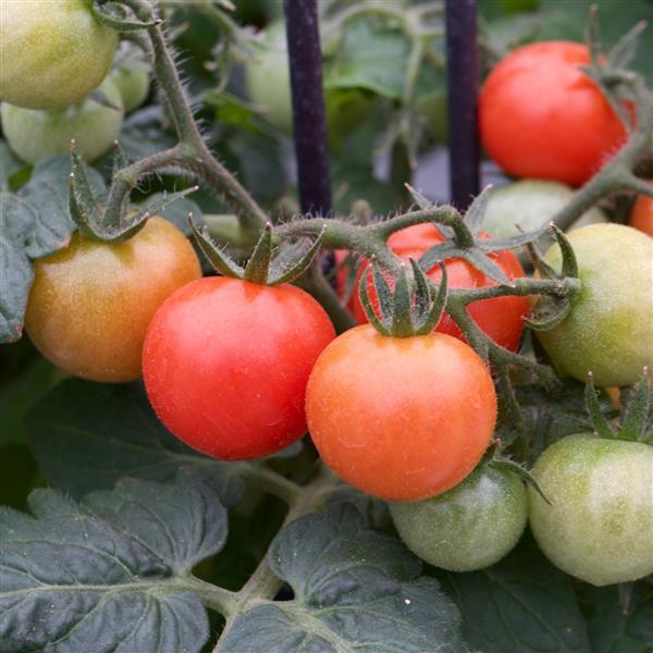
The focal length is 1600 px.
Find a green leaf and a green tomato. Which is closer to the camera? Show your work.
Green leaf: pixel (113, 442), depth ≈ 30.7 cm
Green tomato: pixel (466, 521), depth ≈ 25.8 cm
Compare the depths: 25.8 < 30.7
Answer: green tomato
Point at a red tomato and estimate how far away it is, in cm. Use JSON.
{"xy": [234, 364], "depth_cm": 24.7}
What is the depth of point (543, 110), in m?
0.329
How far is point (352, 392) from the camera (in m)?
0.236
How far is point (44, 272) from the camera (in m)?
0.267
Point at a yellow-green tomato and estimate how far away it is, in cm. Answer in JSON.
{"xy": [106, 298], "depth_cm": 26.3}
